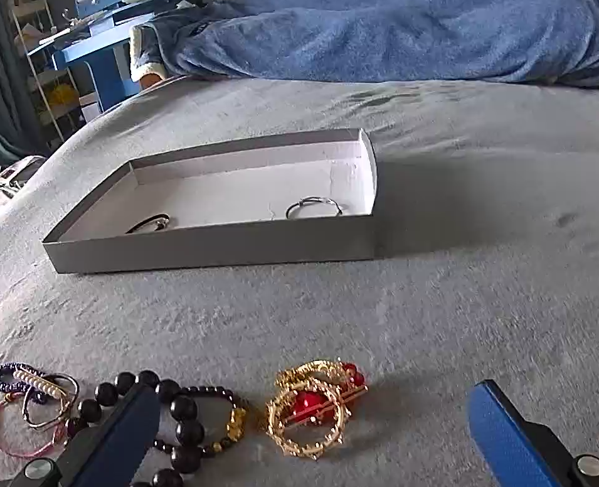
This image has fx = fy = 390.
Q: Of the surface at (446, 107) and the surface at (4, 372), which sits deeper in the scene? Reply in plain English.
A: Ranking the surface at (446, 107) and the surface at (4, 372) by depth, the farther comes out as the surface at (446, 107).
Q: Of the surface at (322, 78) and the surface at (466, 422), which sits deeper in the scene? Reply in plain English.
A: Ranking the surface at (322, 78) and the surface at (466, 422) by depth, the farther comes out as the surface at (322, 78).
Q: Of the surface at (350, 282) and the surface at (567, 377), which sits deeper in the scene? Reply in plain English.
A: Ranking the surface at (350, 282) and the surface at (567, 377) by depth, the farther comes out as the surface at (350, 282).
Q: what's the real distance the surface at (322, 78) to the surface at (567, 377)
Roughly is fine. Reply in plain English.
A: The distance from the surface at (322, 78) to the surface at (567, 377) is 901 mm.
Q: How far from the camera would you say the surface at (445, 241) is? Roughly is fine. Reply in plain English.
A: In this image, the depth of the surface at (445, 241) is roughly 277 mm.
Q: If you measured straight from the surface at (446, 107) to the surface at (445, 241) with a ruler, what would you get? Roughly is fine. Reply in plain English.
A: The distance separating the surface at (446, 107) and the surface at (445, 241) is roughly 382 mm.
